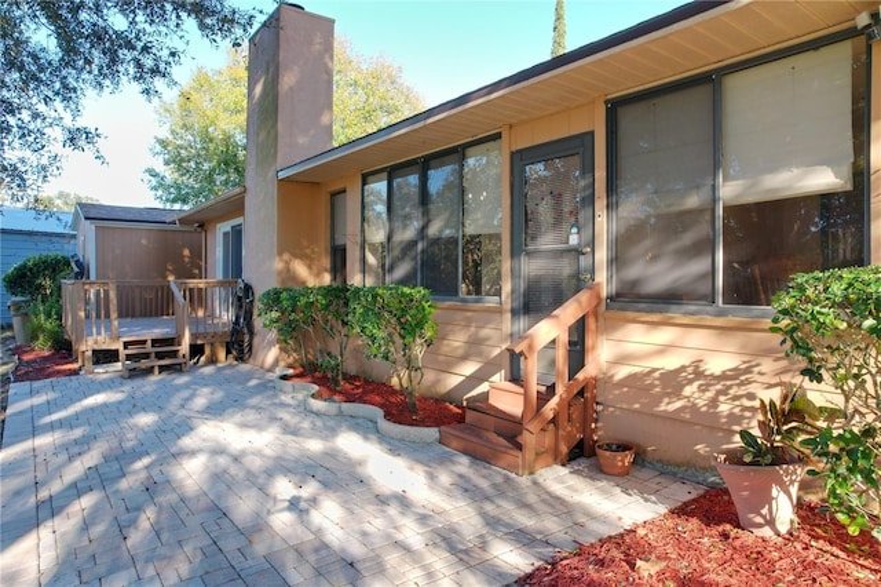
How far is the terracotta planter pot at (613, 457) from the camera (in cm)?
373.2
